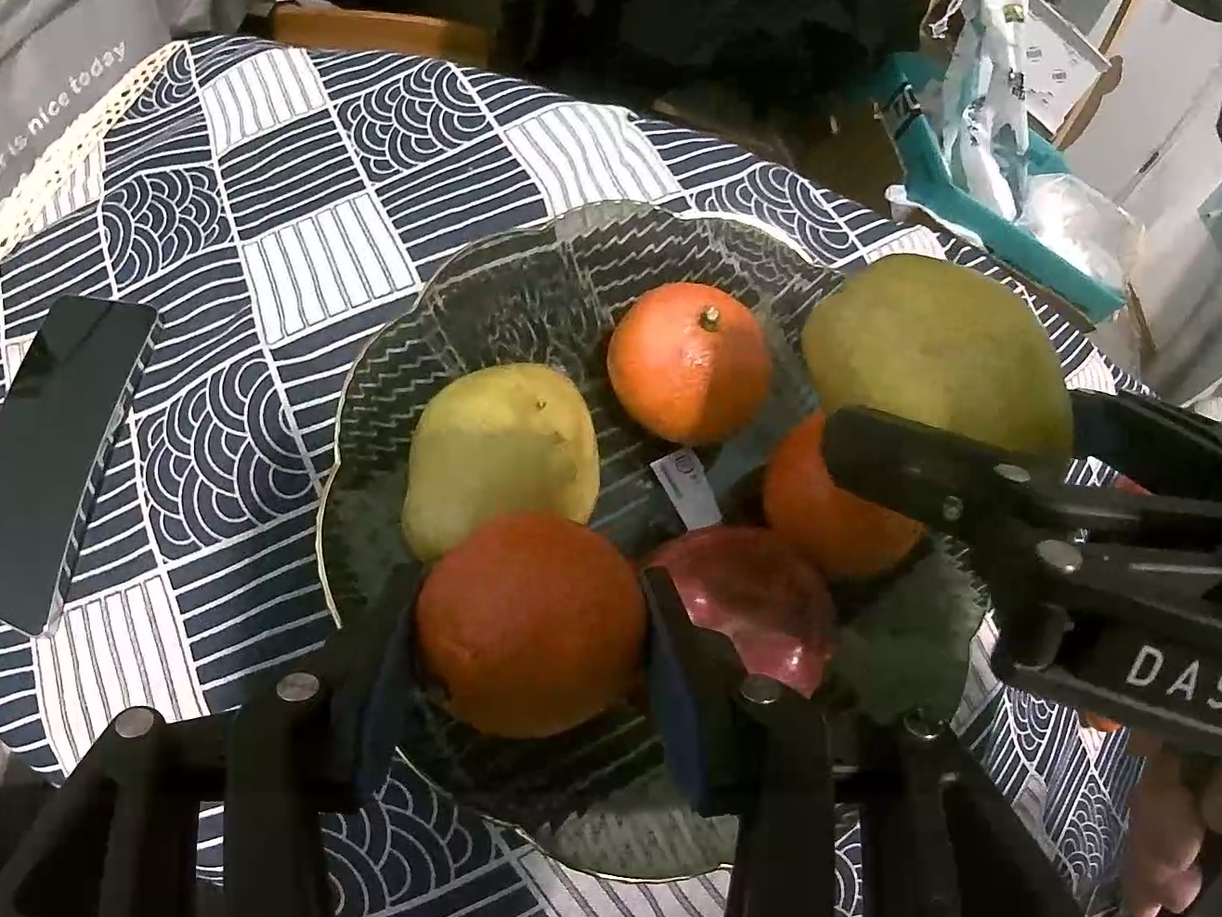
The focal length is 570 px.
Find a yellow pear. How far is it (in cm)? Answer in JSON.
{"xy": [498, 455], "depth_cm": 16.0}
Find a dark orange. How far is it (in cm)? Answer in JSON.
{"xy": [529, 622], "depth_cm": 9.2}
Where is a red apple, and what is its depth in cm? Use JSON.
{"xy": [753, 613], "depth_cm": 14.2}
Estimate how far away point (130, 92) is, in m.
0.26
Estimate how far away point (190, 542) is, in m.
0.19
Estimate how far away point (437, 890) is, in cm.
13.8
